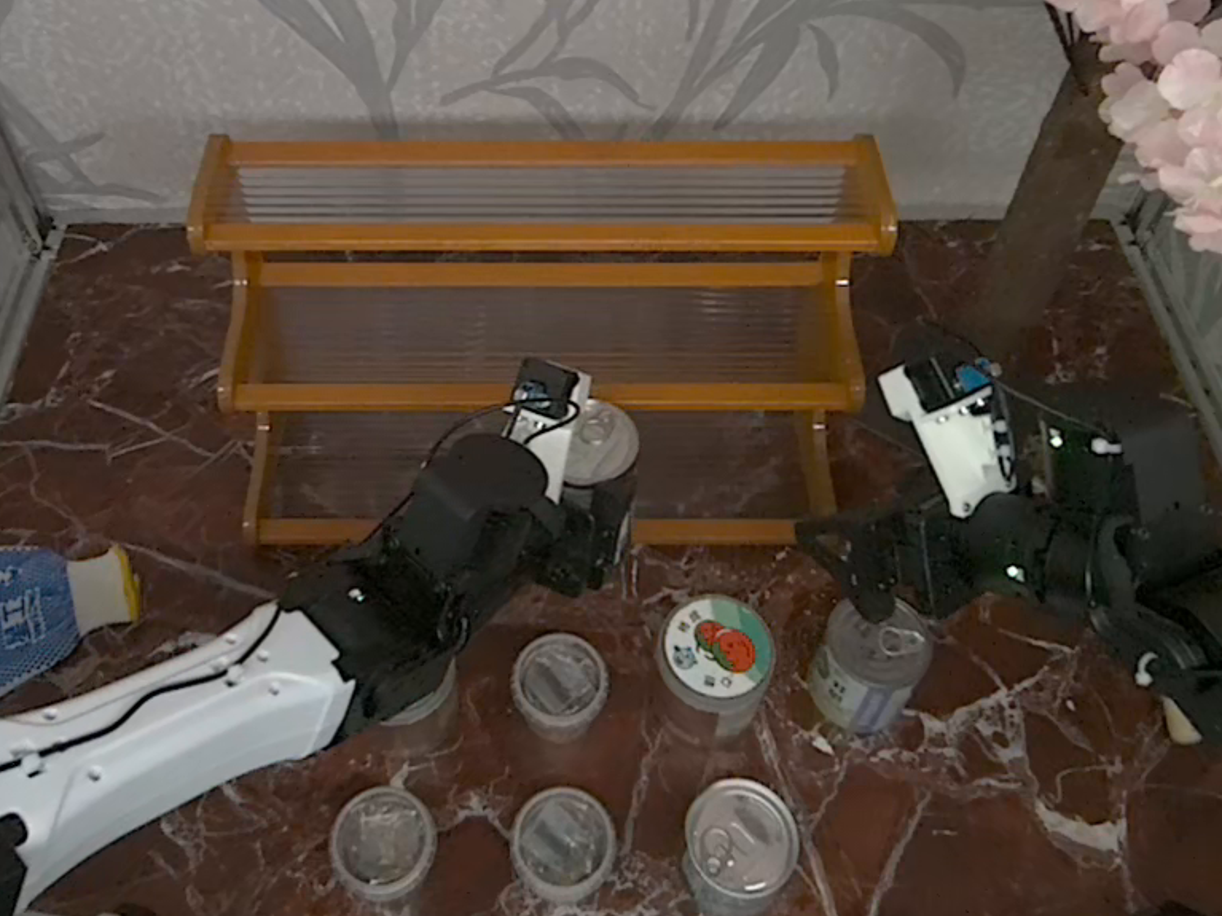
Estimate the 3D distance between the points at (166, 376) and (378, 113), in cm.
33.0
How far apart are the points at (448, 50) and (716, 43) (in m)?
0.256
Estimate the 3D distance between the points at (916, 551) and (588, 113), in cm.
64.6
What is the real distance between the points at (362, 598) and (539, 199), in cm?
66.8
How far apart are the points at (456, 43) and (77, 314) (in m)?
0.459
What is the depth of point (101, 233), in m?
1.242
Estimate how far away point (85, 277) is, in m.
1.190
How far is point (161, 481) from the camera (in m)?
1.038
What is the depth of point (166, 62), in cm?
112.5
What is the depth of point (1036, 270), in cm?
91.9
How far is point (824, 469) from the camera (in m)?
0.993
